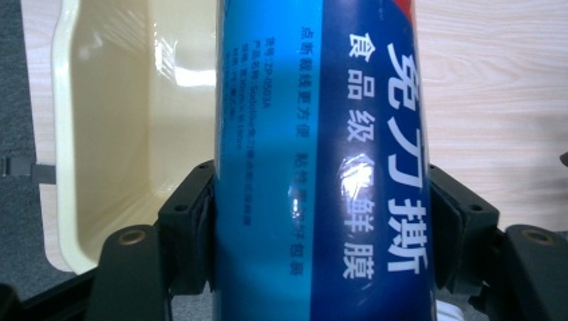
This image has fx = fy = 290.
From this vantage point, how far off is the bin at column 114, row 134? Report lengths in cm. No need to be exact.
~24 cm
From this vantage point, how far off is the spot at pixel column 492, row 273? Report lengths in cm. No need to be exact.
~7 cm
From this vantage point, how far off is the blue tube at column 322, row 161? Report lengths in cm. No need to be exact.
~6 cm
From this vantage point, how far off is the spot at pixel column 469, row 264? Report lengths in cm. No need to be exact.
~7 cm
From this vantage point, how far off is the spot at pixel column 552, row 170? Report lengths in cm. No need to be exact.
~46 cm
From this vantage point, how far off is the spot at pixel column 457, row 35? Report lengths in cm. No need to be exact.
~39 cm
